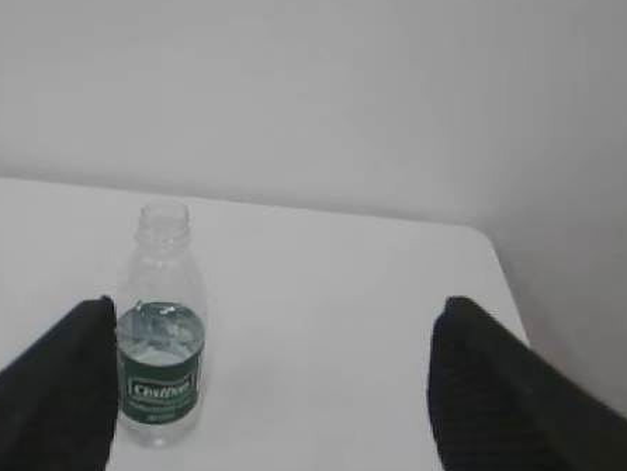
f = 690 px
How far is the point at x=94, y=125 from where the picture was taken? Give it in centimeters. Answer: 70.4 cm
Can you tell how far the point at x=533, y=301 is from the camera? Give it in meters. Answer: 0.828 m
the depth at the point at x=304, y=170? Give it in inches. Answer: 28.9 in
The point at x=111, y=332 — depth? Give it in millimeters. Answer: 113 mm
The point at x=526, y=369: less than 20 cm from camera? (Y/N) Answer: Y
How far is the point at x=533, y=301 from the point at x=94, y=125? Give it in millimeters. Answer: 533 mm
